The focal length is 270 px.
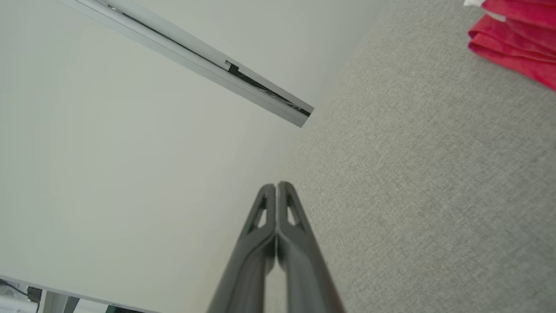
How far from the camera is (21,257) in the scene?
2.740 feet

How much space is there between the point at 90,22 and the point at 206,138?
35.7cm

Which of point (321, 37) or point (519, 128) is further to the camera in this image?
point (321, 37)

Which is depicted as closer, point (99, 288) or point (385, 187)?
point (385, 187)

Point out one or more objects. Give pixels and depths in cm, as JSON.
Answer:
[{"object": "garment", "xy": [549, 34], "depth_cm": 13.5}, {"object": "rail", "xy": [141, 35], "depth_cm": 60.8}]

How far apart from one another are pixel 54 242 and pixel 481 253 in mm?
1089

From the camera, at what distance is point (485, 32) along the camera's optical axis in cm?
17.6

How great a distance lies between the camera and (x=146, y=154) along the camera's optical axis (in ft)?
2.410

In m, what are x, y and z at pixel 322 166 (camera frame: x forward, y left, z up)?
(0.297, -0.048, -0.011)

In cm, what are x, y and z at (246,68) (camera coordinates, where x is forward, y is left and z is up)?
(66.8, 7.8, 21.4)

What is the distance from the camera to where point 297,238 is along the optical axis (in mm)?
74

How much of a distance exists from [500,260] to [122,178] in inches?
32.88

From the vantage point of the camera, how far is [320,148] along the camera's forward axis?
0.324 meters

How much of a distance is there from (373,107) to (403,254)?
0.146 m

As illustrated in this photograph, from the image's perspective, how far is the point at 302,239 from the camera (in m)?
0.073

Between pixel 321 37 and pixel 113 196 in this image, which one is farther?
pixel 113 196

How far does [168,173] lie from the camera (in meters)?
0.767

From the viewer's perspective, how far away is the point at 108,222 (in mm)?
816
